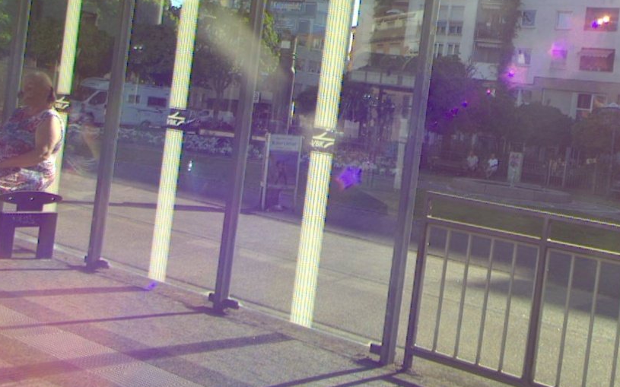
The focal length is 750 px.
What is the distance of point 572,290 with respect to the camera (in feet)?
29.6

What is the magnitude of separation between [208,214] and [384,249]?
288 centimetres

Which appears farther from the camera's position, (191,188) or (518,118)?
(518,118)

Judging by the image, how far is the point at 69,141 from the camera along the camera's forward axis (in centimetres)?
616

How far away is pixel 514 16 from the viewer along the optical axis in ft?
177

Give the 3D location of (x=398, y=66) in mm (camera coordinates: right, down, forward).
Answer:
(4105, -5629, 34115)

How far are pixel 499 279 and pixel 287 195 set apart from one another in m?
6.88

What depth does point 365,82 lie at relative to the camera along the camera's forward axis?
46.6 metres

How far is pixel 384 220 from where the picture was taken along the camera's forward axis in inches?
520

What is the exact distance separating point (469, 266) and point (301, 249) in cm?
236

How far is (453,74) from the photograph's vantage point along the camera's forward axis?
37.3m

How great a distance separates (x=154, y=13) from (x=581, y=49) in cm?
2929

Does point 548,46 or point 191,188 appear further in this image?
point 548,46

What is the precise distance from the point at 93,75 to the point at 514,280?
42890 millimetres

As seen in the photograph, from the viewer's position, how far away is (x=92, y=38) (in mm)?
44645

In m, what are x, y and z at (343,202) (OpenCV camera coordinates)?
(0.72, 0.18, 15.34)

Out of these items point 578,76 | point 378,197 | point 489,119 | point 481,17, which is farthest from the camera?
point 481,17

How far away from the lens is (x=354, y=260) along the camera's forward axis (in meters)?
8.61

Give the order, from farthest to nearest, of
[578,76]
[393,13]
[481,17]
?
[393,13] > [481,17] > [578,76]

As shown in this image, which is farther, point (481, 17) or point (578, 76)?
point (481, 17)

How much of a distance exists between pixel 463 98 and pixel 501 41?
23504 mm

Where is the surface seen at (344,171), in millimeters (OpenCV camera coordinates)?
(1135, -665, 23645)

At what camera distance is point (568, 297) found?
26.9ft
